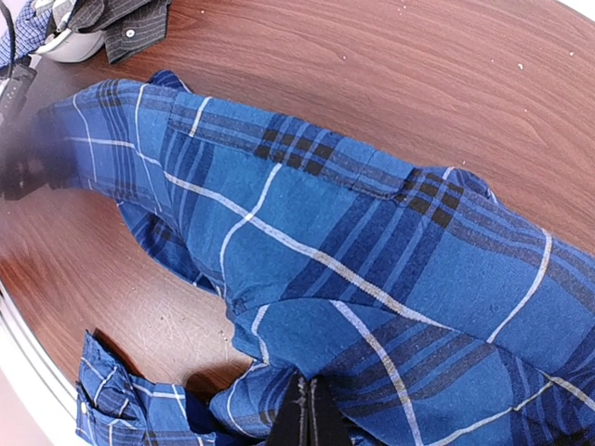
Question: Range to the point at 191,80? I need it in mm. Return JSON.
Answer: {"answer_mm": 307}

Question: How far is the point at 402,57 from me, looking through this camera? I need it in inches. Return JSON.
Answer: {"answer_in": 10.3}

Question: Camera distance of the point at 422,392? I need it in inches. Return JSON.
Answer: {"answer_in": 4.4}

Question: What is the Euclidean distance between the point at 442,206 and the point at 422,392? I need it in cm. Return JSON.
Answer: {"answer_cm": 8.2}

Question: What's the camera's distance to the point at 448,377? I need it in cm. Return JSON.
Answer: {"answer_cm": 11.3}

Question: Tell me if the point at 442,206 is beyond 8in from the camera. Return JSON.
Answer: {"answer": false}

